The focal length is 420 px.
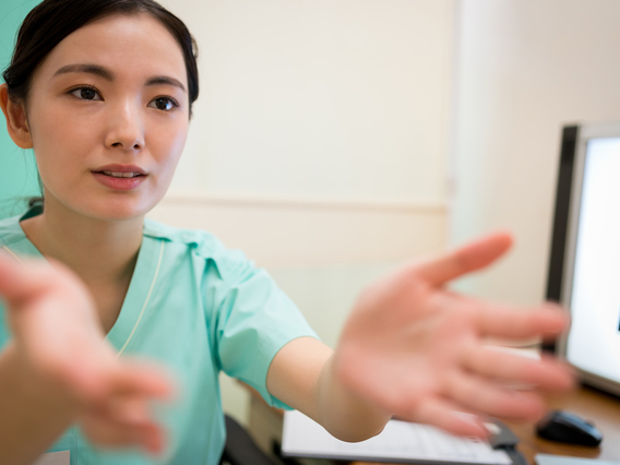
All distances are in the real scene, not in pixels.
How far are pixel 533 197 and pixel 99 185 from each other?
1.31 metres

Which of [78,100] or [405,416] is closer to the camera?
[405,416]

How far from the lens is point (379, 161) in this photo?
148 centimetres

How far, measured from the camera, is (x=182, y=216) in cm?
111

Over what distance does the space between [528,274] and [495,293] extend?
0.64 ft

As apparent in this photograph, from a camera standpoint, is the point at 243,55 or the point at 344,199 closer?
the point at 243,55

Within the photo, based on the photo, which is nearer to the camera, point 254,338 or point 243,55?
point 254,338

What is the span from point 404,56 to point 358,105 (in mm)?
267

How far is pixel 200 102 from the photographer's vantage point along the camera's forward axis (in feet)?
3.73

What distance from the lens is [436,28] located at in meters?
1.53

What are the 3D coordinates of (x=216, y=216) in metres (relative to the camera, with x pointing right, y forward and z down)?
(-0.26, 1.17, -0.04)

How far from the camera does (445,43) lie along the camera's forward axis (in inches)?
61.4

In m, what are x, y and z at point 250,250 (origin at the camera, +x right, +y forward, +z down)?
(-0.18, 1.23, 0.05)

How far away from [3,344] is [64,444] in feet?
0.50

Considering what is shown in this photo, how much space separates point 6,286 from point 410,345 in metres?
0.27

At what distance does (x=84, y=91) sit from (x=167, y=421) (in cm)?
49

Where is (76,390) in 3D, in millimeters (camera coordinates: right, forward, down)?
(-125, 221, 84)

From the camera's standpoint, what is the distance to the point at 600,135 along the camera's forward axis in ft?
2.75

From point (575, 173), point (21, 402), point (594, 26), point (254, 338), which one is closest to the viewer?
point (21, 402)

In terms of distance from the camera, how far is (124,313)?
0.64 m

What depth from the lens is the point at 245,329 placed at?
0.64 m

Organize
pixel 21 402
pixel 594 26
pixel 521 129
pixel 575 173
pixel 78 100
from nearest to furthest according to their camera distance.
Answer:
pixel 21 402, pixel 78 100, pixel 575 173, pixel 594 26, pixel 521 129

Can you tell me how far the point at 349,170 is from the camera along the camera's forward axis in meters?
1.41
